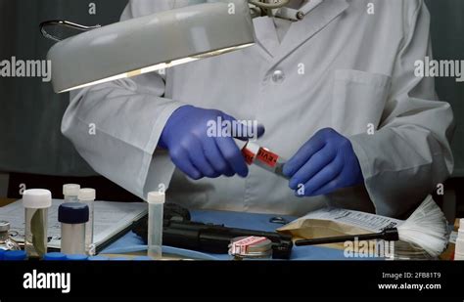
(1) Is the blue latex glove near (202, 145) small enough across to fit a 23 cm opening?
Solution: Yes
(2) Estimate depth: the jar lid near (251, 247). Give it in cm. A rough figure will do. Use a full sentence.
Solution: The jar lid near (251, 247) is at a depth of 173 cm.
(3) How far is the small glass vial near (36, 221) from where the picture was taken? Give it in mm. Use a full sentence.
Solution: The small glass vial near (36, 221) appears at a camera distance of 1709 mm.
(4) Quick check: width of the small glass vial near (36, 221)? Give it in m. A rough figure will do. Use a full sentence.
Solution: The breadth of the small glass vial near (36, 221) is about 0.03 m.
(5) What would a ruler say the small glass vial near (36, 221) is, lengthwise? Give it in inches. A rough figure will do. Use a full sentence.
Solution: The actual length of the small glass vial near (36, 221) is close to 4 in.
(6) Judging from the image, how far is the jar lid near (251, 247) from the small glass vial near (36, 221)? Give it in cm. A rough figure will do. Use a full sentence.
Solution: The estimated distance from the small glass vial near (36, 221) to the jar lid near (251, 247) is 32 cm.
